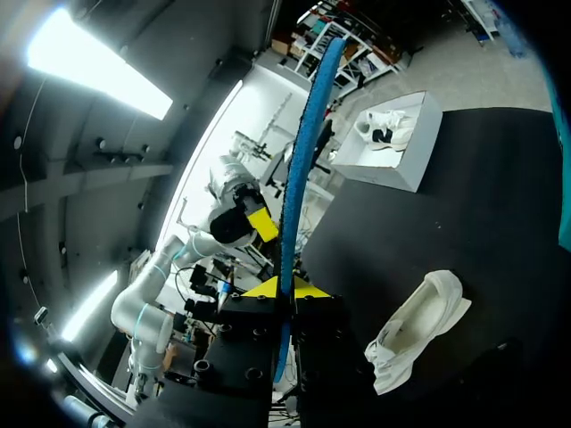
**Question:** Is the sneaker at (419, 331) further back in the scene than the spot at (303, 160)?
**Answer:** yes

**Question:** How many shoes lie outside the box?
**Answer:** One shoe is lying outside the box.

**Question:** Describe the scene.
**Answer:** A tilted wide-angle view shows a dark tabletop with a pale shoe lying on it and an open white box with footwear inside. A white robot arm is on the left, and black gripper parts with yellow pieces are at the bottom. Cluttered shelves and bright ceiling lights are in the background.

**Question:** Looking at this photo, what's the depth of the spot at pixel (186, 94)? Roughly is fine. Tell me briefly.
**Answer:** Estimated at 11 feet.

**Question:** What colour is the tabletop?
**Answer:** The tabletop is black.

